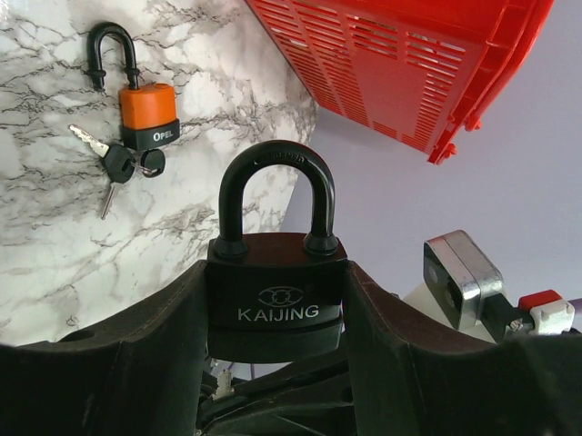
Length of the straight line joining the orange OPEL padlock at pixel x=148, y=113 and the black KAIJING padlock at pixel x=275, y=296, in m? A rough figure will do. 0.19 m
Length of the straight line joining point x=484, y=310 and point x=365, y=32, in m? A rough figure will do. 0.22 m
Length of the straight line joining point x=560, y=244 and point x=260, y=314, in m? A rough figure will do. 0.70 m
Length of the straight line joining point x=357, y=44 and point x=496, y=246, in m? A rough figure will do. 0.52 m
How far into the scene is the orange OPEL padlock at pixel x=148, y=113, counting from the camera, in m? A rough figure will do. 0.26 m
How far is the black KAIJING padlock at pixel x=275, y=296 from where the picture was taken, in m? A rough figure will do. 0.13 m
